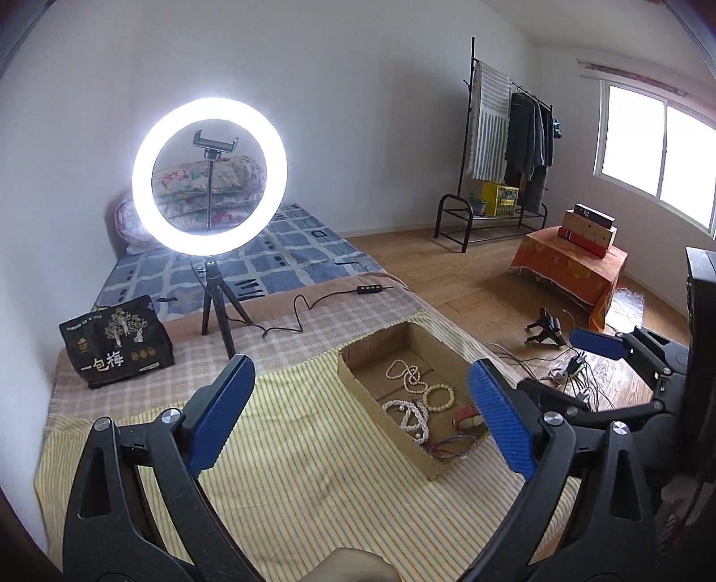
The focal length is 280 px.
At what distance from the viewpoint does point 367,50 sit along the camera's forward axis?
135.8 cm

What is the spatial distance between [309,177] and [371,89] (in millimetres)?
757

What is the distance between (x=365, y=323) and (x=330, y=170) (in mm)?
1389

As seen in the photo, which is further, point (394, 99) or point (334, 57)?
point (394, 99)

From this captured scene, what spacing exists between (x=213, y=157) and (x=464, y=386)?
21.56 inches

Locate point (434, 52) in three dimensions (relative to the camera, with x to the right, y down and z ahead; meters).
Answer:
(0.590, -1.810, 1.540)

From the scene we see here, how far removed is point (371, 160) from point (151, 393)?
184.8 cm

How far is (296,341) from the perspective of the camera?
0.546 metres

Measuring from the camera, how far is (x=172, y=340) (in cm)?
49.6

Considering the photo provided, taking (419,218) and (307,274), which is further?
(419,218)

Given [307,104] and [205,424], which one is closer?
[205,424]

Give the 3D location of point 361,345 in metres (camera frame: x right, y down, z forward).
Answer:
(0.004, 0.108, 0.472)

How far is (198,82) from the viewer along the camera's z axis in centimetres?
102.5

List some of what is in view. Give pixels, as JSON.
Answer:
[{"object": "cream bead bracelet", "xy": [439, 397]}, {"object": "open cardboard box", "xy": [358, 381]}, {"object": "coiled pearl strand", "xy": [410, 414]}]

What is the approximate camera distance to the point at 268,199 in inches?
16.37

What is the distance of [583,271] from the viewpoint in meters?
1.183

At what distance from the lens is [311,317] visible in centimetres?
62.0

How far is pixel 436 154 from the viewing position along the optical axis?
203.1cm
